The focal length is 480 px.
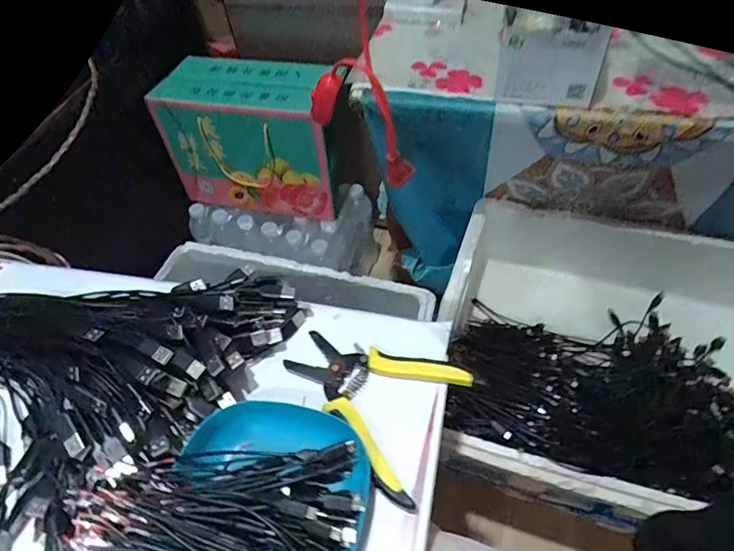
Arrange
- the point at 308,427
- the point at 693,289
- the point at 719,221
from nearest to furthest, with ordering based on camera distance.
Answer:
the point at 308,427
the point at 719,221
the point at 693,289

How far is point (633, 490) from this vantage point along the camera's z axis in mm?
560

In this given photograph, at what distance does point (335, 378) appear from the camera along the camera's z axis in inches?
16.17

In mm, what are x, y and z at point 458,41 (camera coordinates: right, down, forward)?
(132, -339, 697)

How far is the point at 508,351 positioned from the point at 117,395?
0.484m

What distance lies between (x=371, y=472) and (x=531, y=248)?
0.621 m

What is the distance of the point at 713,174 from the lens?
2.149ft

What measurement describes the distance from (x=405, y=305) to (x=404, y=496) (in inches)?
20.15

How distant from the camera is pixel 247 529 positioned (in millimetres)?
311

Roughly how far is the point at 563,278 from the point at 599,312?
90 millimetres

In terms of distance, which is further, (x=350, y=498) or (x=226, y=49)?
(x=226, y=49)

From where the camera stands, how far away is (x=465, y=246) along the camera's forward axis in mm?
770

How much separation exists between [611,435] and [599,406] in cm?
4.0

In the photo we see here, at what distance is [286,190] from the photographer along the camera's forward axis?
0.897 meters

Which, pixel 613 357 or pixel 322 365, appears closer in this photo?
pixel 322 365

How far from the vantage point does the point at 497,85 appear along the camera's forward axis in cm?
60.5

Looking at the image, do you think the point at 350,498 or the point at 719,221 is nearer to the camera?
the point at 350,498

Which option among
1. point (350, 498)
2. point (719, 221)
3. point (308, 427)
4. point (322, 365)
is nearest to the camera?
point (350, 498)

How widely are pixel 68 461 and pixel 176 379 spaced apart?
9.9 centimetres

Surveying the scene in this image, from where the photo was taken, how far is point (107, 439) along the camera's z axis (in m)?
0.363

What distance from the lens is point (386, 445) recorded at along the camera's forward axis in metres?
0.444

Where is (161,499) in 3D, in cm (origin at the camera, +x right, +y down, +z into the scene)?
(-13.9, 15.2, 32.5)

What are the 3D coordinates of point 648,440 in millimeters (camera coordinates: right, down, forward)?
(377, 221, 644)
